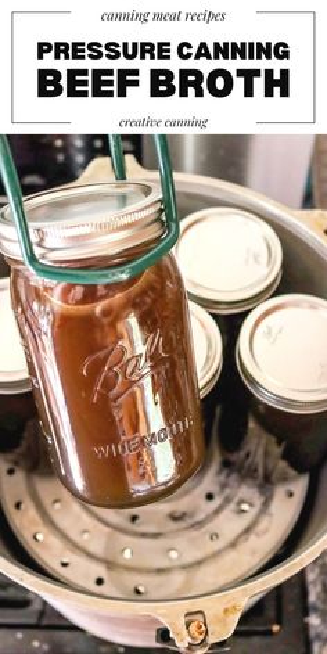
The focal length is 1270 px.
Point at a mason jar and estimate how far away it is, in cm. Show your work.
Location: (229, 290)
Edges: (226, 209), (234, 448)
Size in the image = √((234 − 226)² + (448 − 209)²) = 239 px
Real size ≈ 17.5 cm
Depth = focal length × real size / size in the image = 1270 × 17.5 / 239 = 93.0 cm
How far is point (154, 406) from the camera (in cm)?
74.5
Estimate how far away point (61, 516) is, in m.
0.915
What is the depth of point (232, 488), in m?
0.929
